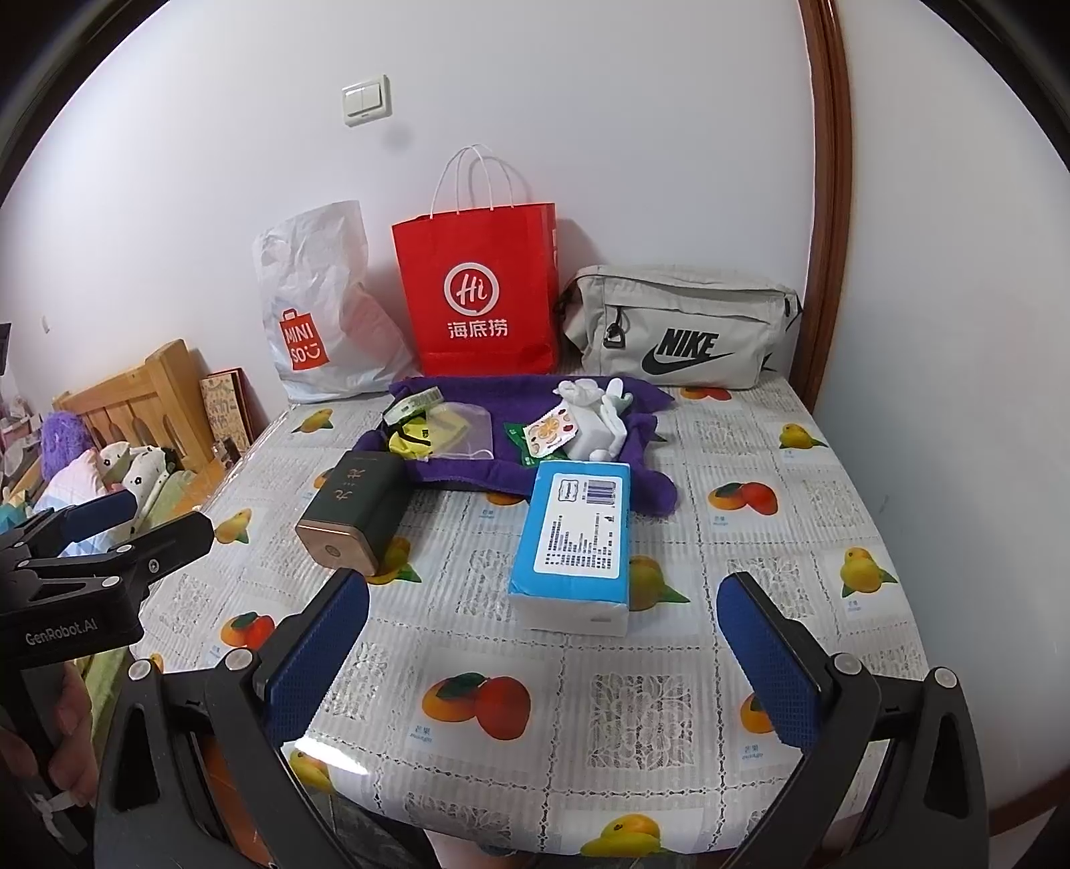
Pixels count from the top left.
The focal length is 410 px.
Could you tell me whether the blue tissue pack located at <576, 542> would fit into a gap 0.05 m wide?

No.

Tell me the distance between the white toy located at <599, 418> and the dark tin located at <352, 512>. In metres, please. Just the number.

0.293

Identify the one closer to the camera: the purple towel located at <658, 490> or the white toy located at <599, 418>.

purple towel

